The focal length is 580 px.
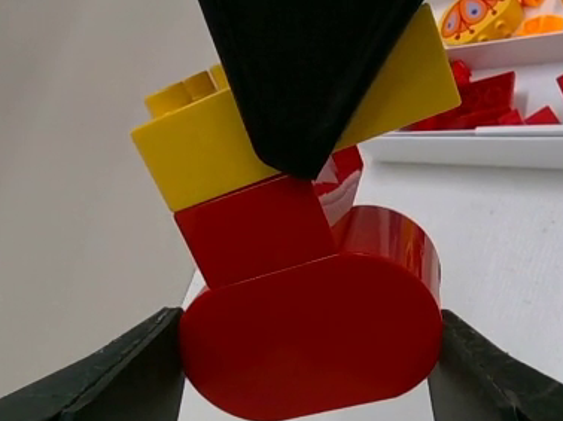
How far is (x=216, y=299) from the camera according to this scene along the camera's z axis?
131 millimetres

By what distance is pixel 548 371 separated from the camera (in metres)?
0.341

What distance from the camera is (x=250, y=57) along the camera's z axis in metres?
0.101

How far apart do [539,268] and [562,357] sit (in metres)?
0.062

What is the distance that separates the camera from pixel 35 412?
0.084m

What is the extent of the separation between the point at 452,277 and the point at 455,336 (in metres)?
0.316

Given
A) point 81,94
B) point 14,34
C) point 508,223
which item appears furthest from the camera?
point 81,94

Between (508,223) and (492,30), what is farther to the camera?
(492,30)

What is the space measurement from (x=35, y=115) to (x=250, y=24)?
0.465 meters

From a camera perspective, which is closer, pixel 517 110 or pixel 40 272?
pixel 517 110

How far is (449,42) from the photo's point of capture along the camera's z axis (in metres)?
0.464

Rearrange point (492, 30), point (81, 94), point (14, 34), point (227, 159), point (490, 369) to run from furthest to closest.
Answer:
1. point (81, 94)
2. point (14, 34)
3. point (492, 30)
4. point (227, 159)
5. point (490, 369)

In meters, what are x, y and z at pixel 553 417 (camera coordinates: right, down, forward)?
(0.036, 0.028, 0.073)

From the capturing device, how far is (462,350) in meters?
0.107

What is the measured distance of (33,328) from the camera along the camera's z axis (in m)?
0.524

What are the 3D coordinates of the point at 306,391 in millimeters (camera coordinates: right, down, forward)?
(6, 44, 137)

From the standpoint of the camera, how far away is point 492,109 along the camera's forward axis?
0.423 m

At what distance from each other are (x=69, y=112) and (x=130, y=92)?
0.204 ft

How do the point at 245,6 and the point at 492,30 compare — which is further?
the point at 492,30

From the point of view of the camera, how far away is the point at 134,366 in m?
0.110

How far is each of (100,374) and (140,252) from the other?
0.502 m

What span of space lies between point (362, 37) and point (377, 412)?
365mm

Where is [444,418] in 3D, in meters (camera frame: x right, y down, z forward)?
(0.035, 0.045, 0.121)
